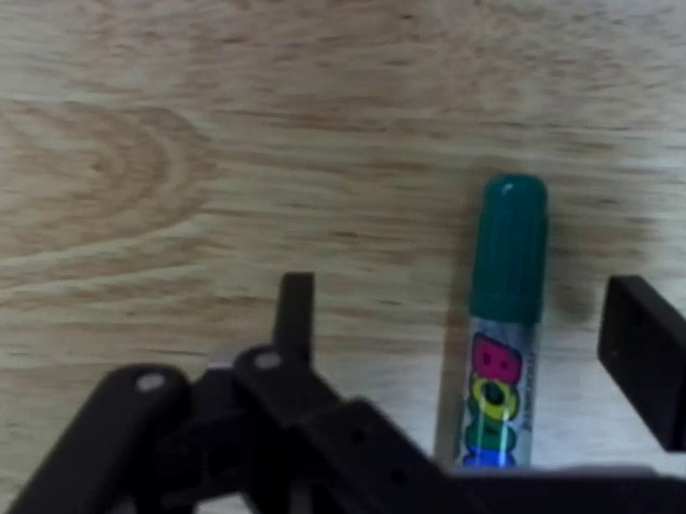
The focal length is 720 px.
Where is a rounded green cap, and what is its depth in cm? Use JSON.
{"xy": [509, 268], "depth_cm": 16.1}
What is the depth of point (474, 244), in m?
0.178
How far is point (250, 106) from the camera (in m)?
0.176
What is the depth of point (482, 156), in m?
0.177
